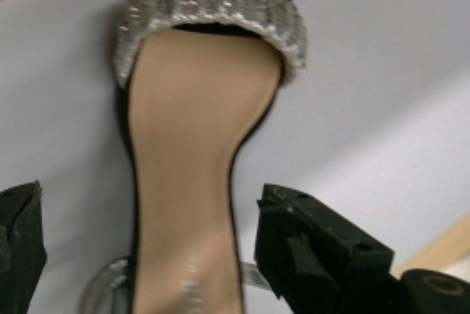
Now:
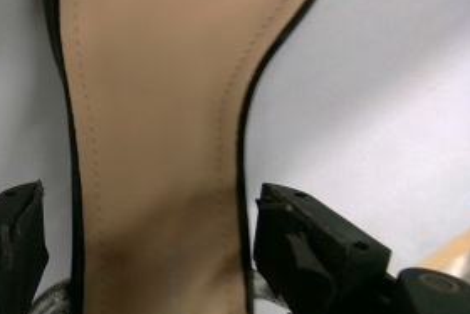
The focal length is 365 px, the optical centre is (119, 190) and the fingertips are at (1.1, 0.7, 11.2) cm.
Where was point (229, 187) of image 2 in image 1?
[223, 207]
